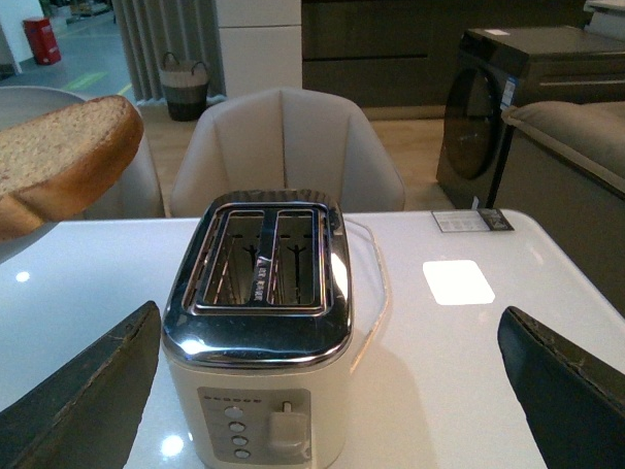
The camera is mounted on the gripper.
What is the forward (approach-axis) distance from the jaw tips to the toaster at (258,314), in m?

0.163m.

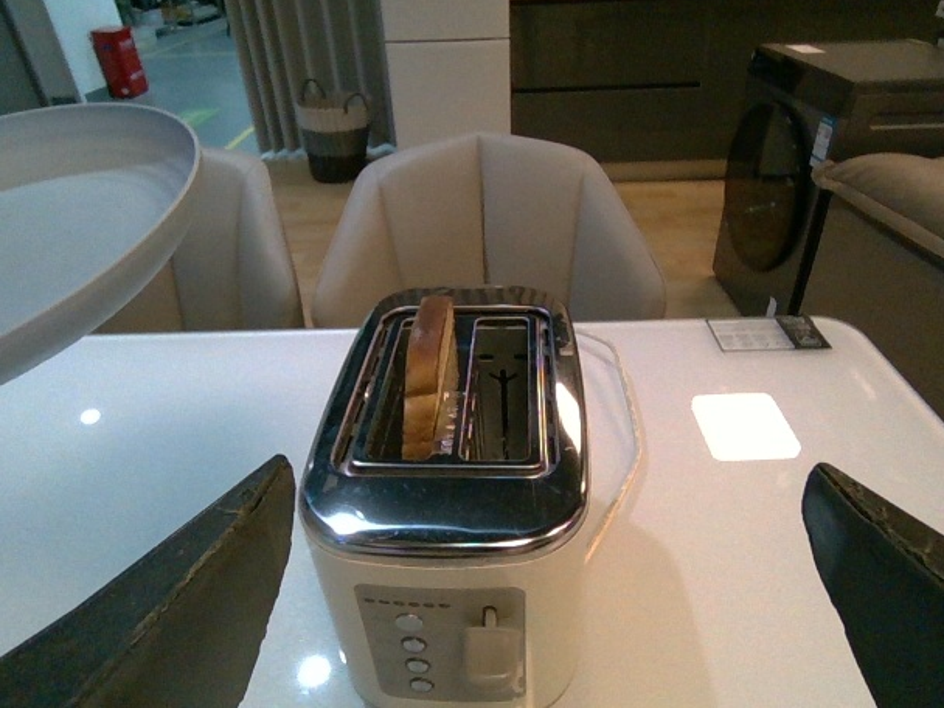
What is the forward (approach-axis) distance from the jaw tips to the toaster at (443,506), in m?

0.142m.

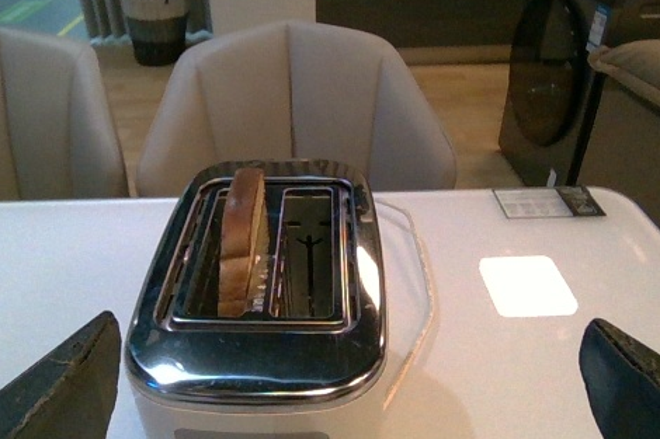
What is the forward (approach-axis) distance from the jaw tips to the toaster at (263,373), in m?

0.132m.

